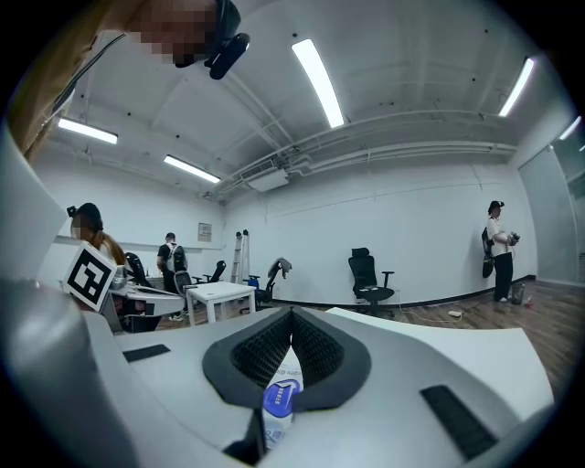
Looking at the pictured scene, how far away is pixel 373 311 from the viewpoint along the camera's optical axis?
1966 mm

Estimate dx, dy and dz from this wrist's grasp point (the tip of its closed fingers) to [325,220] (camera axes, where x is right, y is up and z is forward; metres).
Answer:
(0.713, 0.429, 2.723)

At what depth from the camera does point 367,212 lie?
2448 millimetres

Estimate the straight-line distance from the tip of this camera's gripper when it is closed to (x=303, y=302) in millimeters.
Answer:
3069

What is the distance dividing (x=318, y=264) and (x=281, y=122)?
115.10 inches

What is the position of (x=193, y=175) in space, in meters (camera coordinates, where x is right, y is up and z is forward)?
(-2.539, 1.634, 2.896)

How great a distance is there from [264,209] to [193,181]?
2167 millimetres

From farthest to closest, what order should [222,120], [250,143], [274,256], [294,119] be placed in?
1. [274,256]
2. [250,143]
3. [294,119]
4. [222,120]

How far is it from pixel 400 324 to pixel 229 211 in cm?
477.6

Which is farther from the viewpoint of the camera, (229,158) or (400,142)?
(229,158)

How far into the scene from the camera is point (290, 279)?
10.008 ft

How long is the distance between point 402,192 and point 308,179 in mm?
2049

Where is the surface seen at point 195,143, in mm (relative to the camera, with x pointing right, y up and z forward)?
(-2014, 1966, 2163)

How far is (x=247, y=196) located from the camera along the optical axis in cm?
397.8

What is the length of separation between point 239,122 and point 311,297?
3.71 metres

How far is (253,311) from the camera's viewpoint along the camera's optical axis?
58.10 inches

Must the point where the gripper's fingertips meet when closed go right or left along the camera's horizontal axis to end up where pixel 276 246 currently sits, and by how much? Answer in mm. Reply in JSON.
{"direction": "left", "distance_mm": 377}

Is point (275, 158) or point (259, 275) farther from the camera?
point (259, 275)

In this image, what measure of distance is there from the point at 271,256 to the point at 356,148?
10.198 feet

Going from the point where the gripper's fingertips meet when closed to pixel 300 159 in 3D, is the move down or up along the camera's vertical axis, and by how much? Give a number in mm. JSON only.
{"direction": "up", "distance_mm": 1663}

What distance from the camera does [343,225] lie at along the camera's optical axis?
2.65 metres

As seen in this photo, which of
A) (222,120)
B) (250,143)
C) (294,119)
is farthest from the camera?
(250,143)

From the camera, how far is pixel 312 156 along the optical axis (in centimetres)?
280.0

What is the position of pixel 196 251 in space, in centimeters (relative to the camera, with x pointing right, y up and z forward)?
(-272.5, -37.3, 342.6)

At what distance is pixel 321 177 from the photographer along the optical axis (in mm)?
2975

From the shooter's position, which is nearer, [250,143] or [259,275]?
[250,143]

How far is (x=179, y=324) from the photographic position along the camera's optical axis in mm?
1758
